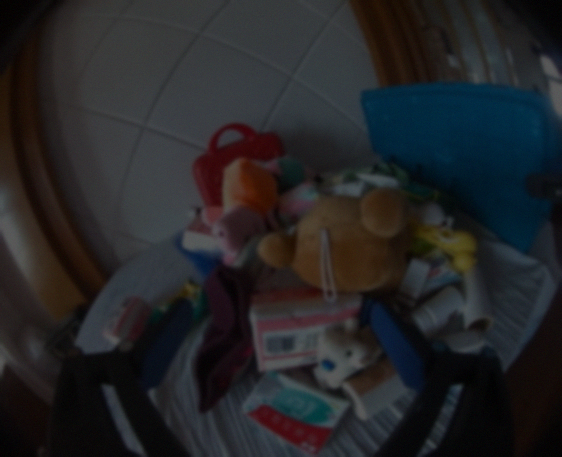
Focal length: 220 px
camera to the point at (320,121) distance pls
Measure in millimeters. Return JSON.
{"answer_mm": 815}
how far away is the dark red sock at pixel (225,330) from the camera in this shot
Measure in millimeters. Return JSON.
{"answer_mm": 216}
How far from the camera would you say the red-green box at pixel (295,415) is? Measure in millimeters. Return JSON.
{"answer_mm": 171}
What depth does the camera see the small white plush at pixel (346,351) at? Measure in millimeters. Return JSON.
{"answer_mm": 175}
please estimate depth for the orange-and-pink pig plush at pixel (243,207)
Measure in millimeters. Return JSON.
{"answer_mm": 344}
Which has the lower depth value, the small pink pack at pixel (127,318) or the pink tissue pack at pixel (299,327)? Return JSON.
{"answer": "pink tissue pack"}
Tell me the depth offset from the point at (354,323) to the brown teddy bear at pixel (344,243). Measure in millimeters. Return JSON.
{"answer_mm": -33}
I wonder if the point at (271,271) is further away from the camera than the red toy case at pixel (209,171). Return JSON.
{"answer": false}
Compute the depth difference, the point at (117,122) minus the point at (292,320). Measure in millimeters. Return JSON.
{"answer_mm": 336}
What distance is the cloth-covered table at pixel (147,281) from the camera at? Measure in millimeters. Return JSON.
{"answer_mm": 544}
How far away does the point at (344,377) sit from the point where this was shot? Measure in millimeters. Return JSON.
{"answer_mm": 175}
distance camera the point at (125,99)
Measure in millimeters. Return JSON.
{"answer_mm": 508}
